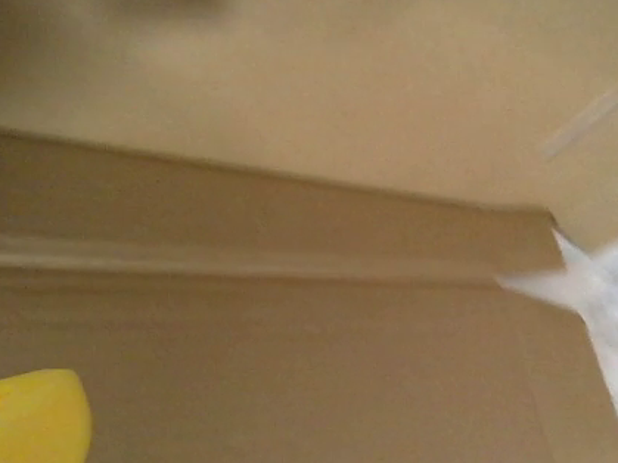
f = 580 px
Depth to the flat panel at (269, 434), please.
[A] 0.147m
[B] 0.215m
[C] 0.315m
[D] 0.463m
[B] 0.215m
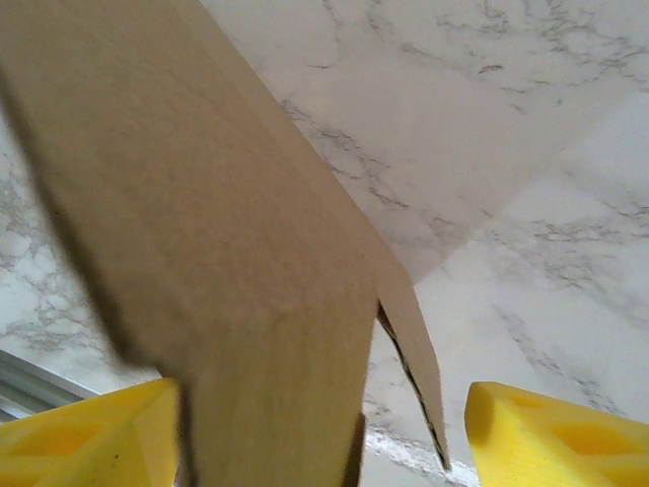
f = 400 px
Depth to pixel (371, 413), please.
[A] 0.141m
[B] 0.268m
[B] 0.268m
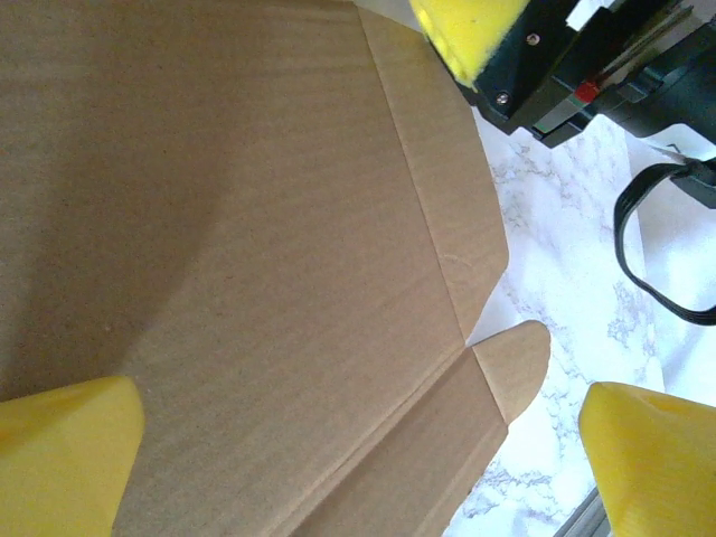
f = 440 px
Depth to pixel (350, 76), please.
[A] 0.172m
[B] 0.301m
[A] 0.172m
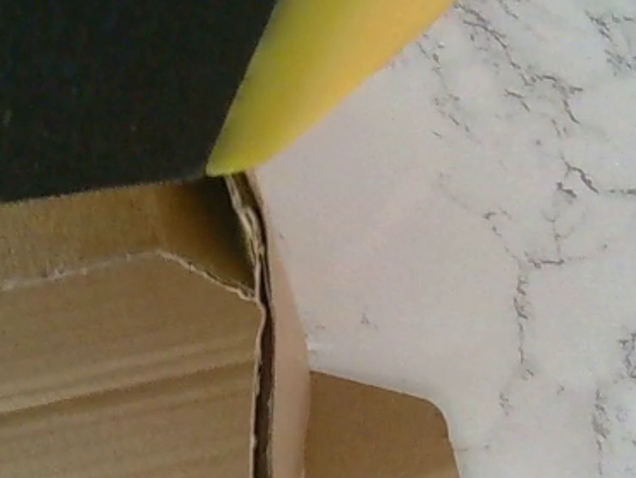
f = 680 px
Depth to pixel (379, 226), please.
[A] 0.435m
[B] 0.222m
[B] 0.222m
